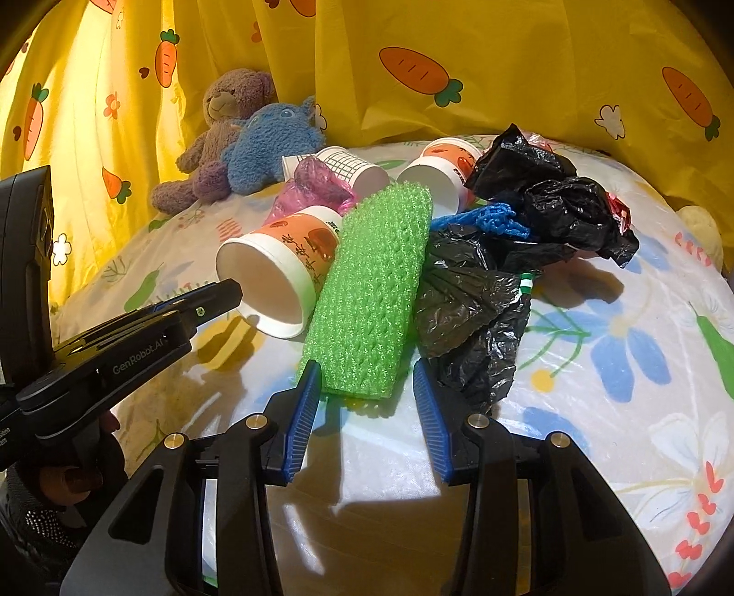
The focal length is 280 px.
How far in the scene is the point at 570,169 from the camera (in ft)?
0.396

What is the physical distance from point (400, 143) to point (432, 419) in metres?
0.484

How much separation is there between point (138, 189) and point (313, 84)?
53.2 cm

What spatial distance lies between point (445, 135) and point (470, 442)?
21.06 inches

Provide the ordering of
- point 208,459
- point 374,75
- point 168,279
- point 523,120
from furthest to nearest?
point 374,75 → point 523,120 → point 168,279 → point 208,459

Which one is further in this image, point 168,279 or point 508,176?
point 168,279

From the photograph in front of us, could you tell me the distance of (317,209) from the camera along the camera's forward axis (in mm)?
176

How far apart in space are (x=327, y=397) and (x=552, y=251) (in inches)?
5.78

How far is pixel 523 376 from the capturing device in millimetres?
124

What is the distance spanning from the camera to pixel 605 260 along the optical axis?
0.546ft

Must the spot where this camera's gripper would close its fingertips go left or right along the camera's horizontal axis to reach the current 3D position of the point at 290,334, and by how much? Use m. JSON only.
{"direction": "left", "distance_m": 0.047}

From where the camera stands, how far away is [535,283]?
0.167 m

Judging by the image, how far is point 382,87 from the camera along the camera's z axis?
409 millimetres

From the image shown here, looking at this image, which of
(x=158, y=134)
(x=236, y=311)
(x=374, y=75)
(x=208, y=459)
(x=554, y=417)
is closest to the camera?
(x=208, y=459)

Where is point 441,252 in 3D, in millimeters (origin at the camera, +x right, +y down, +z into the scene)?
(42, -26, 150)

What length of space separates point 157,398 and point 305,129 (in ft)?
1.597

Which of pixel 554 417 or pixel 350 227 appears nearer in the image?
pixel 554 417

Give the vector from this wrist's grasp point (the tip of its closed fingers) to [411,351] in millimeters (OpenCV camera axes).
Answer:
(24, -9, 19)

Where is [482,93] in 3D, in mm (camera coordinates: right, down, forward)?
(203, -355, 359)

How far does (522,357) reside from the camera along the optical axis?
0.432 feet

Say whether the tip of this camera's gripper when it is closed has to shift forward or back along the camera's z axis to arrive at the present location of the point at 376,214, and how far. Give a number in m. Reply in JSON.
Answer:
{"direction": "forward", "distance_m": 0.022}

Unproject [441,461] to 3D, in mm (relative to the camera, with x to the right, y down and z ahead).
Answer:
(22, 46, 68)

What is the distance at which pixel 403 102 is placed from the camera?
43.3cm

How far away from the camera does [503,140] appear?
0.408 ft

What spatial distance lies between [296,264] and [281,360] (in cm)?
6.1

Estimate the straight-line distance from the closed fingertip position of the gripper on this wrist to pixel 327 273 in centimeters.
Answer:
6.1

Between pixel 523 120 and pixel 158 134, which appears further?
pixel 158 134
